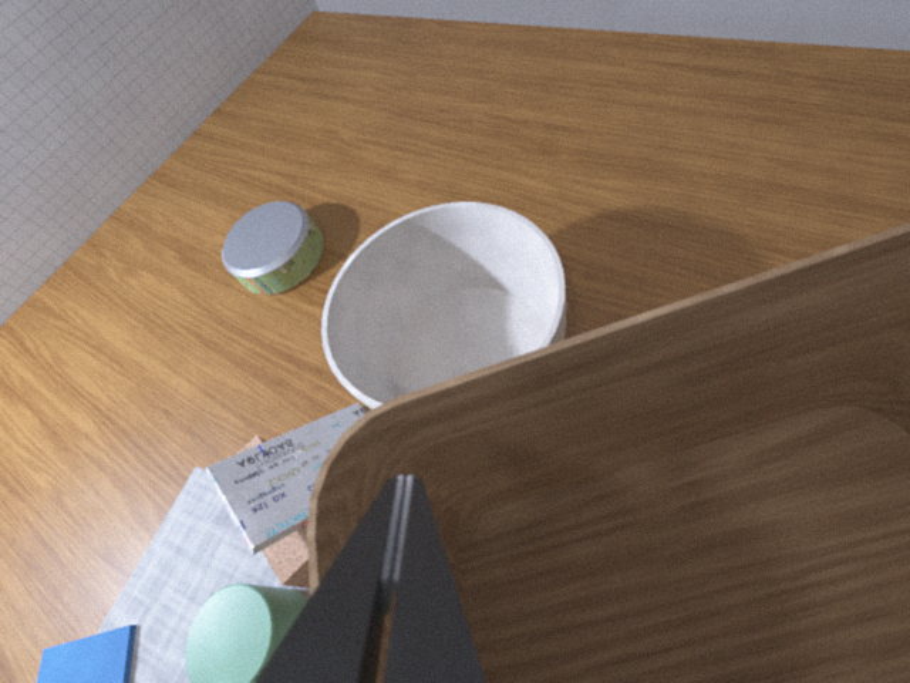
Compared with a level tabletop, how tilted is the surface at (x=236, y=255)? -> about 0°
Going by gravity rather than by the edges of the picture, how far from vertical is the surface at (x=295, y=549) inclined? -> about 90°
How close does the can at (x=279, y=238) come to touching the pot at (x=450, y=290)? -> about 103 mm
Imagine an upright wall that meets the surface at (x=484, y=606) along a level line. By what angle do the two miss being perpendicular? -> about 0°
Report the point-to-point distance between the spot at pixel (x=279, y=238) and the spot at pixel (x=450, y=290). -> about 159 mm
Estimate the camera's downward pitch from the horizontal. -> about 57°
